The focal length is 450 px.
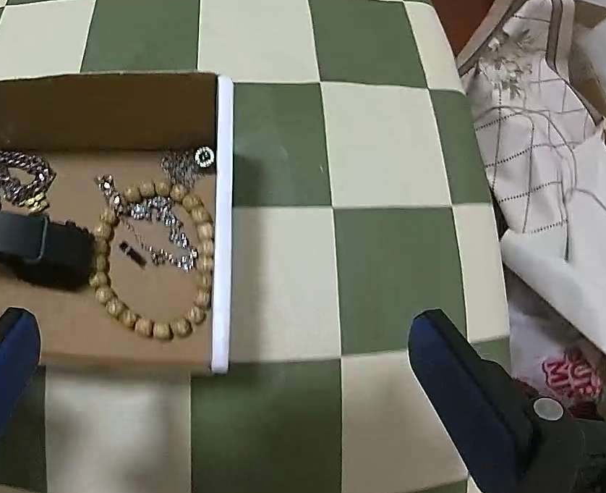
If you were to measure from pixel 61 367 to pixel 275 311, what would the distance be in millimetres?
115

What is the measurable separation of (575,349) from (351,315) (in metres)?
0.50

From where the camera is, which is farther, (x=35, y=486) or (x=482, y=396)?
(x=35, y=486)

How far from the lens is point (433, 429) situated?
0.742ft

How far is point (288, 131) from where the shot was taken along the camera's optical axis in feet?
0.83

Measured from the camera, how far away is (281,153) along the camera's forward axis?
0.813ft

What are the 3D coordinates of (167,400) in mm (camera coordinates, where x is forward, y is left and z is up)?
(206, 64, -78)

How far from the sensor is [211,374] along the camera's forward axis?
213mm

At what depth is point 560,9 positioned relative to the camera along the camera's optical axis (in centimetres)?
53.6

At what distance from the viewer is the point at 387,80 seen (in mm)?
273

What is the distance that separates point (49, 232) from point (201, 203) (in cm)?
8.1

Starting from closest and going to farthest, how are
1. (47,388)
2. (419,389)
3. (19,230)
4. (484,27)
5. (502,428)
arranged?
(502,428), (19,230), (47,388), (419,389), (484,27)

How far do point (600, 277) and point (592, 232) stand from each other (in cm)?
7.7

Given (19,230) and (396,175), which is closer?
(19,230)

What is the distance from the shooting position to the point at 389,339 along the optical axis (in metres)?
0.23

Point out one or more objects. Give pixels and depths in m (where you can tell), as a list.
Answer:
- chunky silver chain (14,180)
- black watch band (17,240)
- open cardboard box (223,215): 0.160 m
- wooden bead bracelet (155,266)
- thin silver necklace (165,218)

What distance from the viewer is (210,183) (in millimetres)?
234

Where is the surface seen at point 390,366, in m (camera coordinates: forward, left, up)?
(0.230, -0.048, -0.064)
